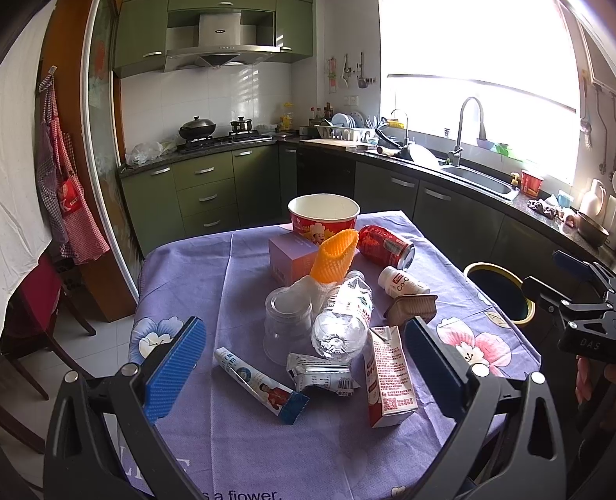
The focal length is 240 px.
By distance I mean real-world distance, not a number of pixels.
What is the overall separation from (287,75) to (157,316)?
2623 millimetres

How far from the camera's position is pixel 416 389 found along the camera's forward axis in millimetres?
243

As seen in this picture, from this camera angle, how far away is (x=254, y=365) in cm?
28.2

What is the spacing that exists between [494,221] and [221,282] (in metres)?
0.913

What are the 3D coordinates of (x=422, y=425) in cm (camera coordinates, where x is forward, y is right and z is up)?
(19.9, 13.4, -20.3)

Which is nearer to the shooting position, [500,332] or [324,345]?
[324,345]

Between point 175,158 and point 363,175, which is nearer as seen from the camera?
point 363,175

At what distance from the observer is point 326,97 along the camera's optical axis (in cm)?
193.1

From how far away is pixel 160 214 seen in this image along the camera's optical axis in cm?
156.5

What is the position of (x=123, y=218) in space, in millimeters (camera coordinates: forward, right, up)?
(1288, -1272, 220)

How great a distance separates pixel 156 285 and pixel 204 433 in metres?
0.298

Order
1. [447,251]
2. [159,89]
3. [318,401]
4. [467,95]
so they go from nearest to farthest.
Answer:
[318,401], [447,251], [467,95], [159,89]

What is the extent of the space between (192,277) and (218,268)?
0.057m

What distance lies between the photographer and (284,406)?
205 mm

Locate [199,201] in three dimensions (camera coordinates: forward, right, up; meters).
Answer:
(1.700, -0.838, 0.380)

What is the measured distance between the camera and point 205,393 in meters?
0.240

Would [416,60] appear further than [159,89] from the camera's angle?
No

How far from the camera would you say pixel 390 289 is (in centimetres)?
34.7

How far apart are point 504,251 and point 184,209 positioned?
197.6 cm

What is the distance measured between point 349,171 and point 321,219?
1020 millimetres

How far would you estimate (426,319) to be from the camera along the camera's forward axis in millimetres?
280

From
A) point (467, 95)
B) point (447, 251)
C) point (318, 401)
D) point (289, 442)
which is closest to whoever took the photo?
point (289, 442)

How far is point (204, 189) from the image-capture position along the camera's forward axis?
66.35 inches
